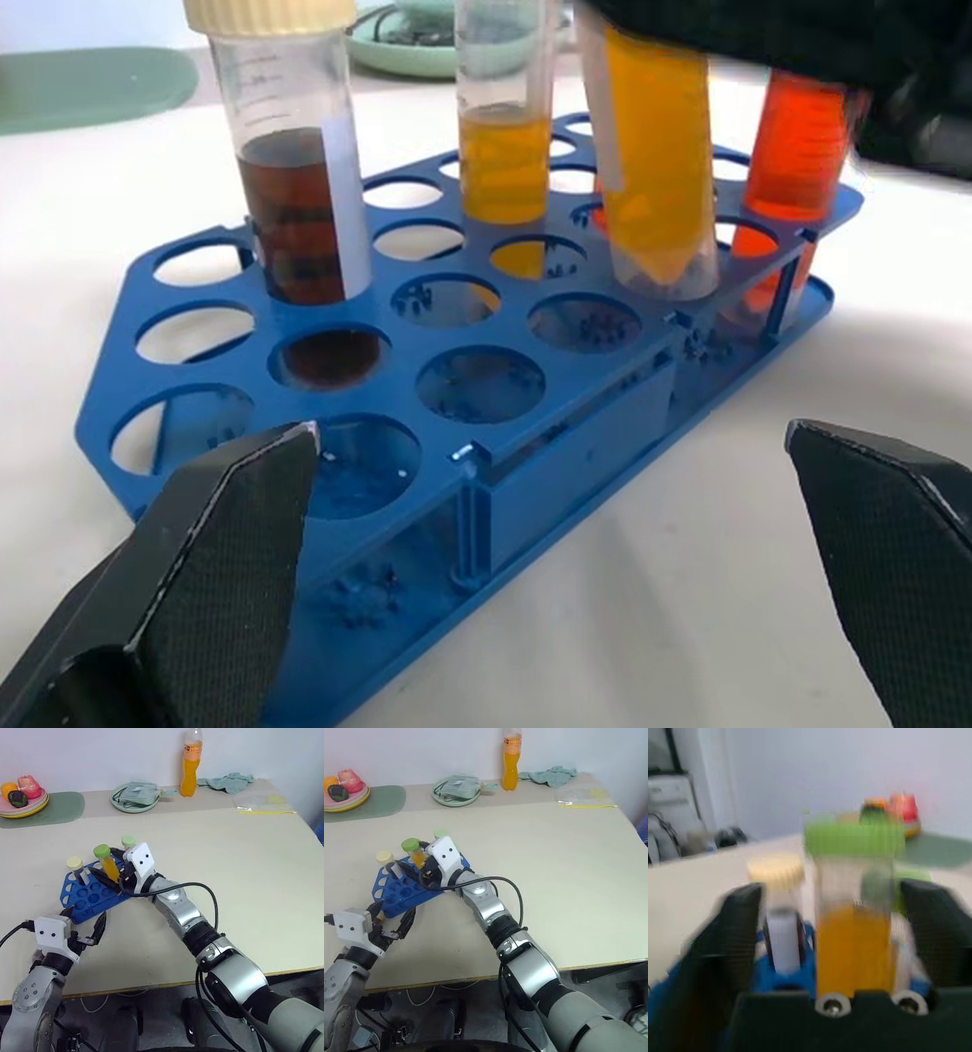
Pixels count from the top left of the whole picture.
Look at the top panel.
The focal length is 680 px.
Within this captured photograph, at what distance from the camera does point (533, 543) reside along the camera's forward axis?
16.0 cm

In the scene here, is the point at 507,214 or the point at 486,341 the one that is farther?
the point at 507,214

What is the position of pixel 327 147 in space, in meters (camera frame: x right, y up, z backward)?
(-0.035, 0.048, -0.154)

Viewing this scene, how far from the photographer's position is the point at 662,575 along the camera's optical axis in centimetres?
16.1

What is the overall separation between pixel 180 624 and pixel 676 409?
0.166 m

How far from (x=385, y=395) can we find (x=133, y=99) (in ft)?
1.424

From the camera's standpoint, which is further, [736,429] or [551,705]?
[736,429]

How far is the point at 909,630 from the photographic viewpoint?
7.3 cm

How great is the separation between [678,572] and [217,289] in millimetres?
137

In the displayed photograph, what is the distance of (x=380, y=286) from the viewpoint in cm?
18.2

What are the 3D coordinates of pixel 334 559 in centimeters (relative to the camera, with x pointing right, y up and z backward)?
(-2.5, -3.2, -10.9)

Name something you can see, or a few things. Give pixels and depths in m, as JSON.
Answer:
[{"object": "cream cap", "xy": [269, 2], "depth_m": 0.130}, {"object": "red tube", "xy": [796, 141], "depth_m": 0.207}]

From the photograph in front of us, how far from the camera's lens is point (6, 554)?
163mm

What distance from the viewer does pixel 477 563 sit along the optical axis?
0.484 ft

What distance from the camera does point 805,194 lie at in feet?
0.706

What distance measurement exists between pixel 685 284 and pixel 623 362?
0.035 m

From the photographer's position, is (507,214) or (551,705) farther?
(507,214)

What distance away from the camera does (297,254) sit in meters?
0.165
